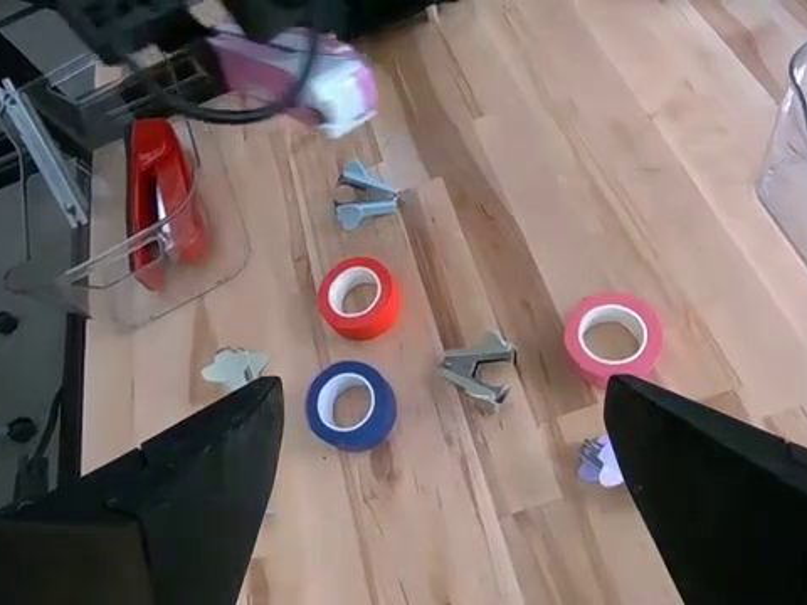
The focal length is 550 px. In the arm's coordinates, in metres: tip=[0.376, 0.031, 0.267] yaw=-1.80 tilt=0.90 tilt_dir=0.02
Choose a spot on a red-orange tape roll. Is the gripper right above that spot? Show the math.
Red-orange tape roll: pixel (360, 326)
Spot straight below the gripper: (549, 537)
Error right in the picture ≈ -0.119 m
Error up in the picture ≈ 0.149 m
Picture right, in the arm's axes = (cos(yaw), sin(yaw)) = (cos(-1.80), sin(-1.80)) = (-0.227, -0.974)
Picture up, in the arm's axes = (-sin(yaw), cos(yaw)) = (0.974, -0.227)
Move = error right · picture right + error up · picture up = -0.119 · (-0.227, -0.974) + 0.149 · (0.974, -0.227) = (0.172, 0.082) m
Target = tip + move = (0.376, 0.031) + (0.172, 0.082) = (0.548, 0.113) m
Length of the move = √(0.172² + 0.082²) = 0.191 m
Lined up (within 0.02 m)? 0.191 ≥ 0.02, so no
